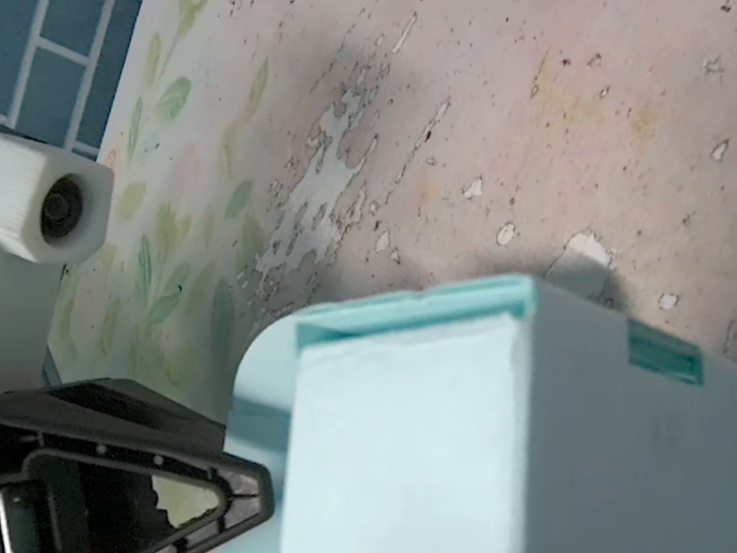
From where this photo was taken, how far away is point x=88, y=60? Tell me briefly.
Relative to the camera, point x=88, y=60 sits at a depth of 644 mm.
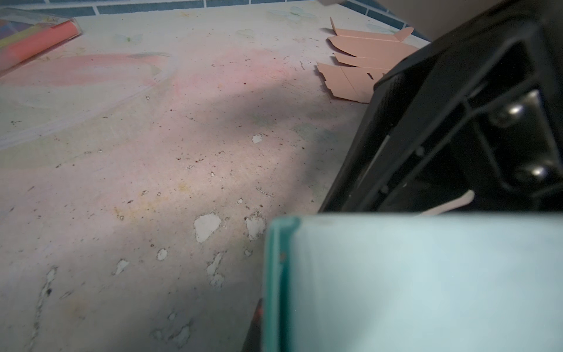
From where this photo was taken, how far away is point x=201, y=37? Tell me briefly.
Relative to the camera, point x=201, y=37 sits at a depth of 341 mm.
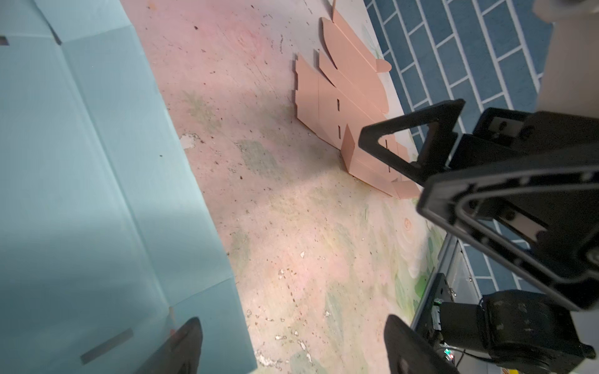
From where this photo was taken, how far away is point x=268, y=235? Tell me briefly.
Relative to the camera, point x=268, y=235 sits at a depth of 190 mm.
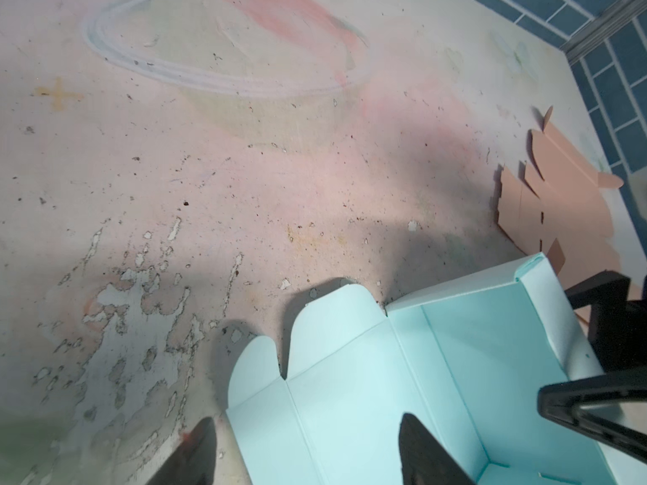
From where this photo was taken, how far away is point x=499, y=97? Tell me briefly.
Relative to the camera, point x=499, y=97 sits at a depth of 463 mm.
